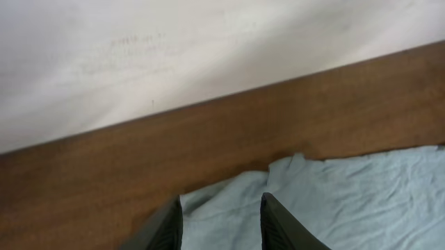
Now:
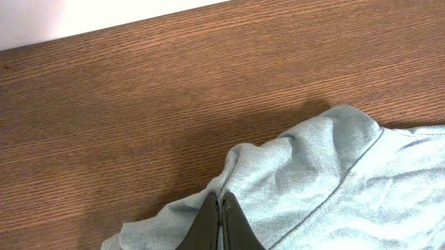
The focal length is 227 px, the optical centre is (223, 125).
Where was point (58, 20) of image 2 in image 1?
[99, 121]
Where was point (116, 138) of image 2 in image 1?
[131, 189]
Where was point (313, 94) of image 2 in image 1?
[249, 153]
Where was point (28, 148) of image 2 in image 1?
[72, 200]
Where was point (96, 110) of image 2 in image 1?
[118, 172]
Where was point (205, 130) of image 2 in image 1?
[187, 179]
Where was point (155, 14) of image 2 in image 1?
[155, 114]
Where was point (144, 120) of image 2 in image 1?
[149, 176]
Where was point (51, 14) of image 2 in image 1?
[97, 118]
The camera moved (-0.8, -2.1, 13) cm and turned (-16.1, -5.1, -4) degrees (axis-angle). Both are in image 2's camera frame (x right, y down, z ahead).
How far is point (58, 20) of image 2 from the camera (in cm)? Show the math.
Match in image 1: (99, 121)
Lens distortion: small
With the camera's turn undone = (99, 121) rotated by (16.1, 5.1, 4) degrees = (122, 49)
Shift in x = 122 − 58 = 64 px
Pixels from centre = 122 − 223 = -101 px
Depth = (focal length × move right − pixels from centre × move ahead) / shift = (227 × (-0.8) − (-101) × 13) / 64 = (-181.6 − (-1313)) / 64 = 1131.4 / 64 = 17.7 cm
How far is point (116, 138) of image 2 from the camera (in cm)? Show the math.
Match in image 1: (131, 189)
Lens distortion: small
With the camera's turn undone = (131, 189) rotated by (16.1, 5.1, 4) degrees = (155, 117)
Shift in x = 155 − 116 = 39 px
Pixels from centre = 155 − 223 = -68 px
Depth = (focal length × move right − pixels from centre × move ahead) / shift = (227 × (-0.8) − (-68) × 13) / 39 = (-181.6 − (-884)) / 39 = 702.4 / 39 = 18.0 cm
